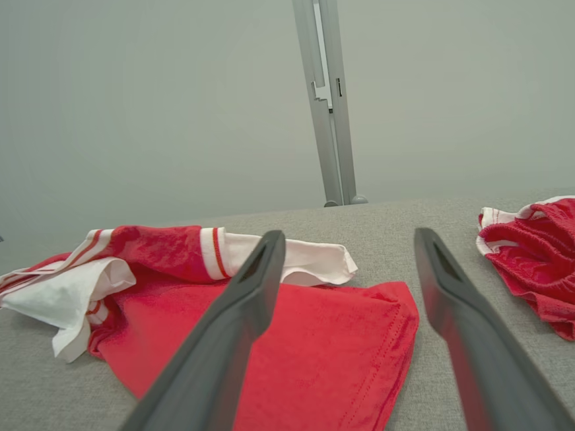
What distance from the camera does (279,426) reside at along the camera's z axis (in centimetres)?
18.2

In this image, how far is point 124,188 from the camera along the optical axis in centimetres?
86.1

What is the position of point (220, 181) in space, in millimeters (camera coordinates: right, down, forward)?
(-154, -81, 799)

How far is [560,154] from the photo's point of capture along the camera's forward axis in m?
0.608

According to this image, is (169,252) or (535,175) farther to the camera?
(535,175)

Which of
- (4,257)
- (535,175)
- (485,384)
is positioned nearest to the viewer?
(485,384)

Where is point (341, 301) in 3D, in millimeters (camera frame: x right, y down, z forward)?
(39, 62, 232)

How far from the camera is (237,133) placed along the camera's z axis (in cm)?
73.6

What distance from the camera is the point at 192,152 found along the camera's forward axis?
2.553 feet

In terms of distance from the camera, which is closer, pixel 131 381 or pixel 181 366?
pixel 181 366

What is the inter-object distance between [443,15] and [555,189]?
0.370m

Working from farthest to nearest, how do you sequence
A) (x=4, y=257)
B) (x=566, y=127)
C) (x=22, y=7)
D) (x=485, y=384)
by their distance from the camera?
(x=22, y=7)
(x=566, y=127)
(x=4, y=257)
(x=485, y=384)

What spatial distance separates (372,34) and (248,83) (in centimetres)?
26.3

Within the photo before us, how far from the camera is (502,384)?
5.5cm

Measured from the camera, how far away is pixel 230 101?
0.704 m

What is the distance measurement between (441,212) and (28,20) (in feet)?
2.892

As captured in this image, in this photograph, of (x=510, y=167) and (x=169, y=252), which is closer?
(x=169, y=252)

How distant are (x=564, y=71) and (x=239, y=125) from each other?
66.2cm

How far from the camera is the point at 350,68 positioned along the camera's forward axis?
62.8 centimetres

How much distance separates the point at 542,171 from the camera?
2.076 ft

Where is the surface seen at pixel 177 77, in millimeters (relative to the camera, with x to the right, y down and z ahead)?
(-224, -285, 703)

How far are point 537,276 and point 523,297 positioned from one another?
1.29 inches

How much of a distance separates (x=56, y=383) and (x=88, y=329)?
43 mm
